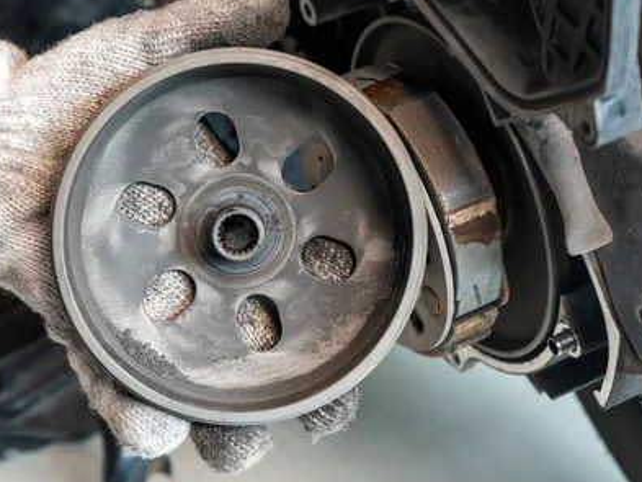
Side to side, the width of the greasy engine part located at column 239, row 236 is about 13.6 cm.
In camera coordinates, the greasy engine part located at column 239, row 236 has a depth of 56.3 cm.
The camera sees the white knit glove located at column 28, row 154 at a depth of 57.0 cm.
